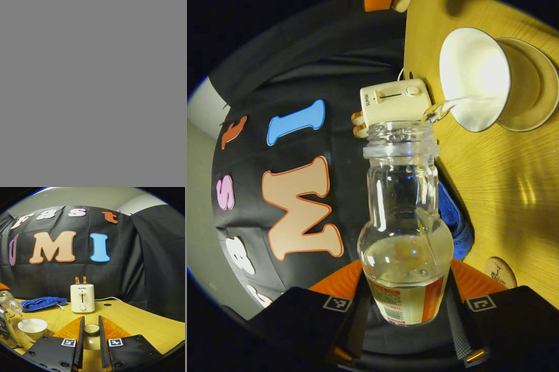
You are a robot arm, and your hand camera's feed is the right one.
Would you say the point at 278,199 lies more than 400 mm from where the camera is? Yes.
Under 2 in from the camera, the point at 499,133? No.
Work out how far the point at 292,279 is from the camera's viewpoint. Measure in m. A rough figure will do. 0.48 m.
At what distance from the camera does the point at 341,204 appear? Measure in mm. 487 mm.
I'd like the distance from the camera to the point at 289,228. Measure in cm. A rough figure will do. 50 cm.
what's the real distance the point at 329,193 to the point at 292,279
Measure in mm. 413 mm.
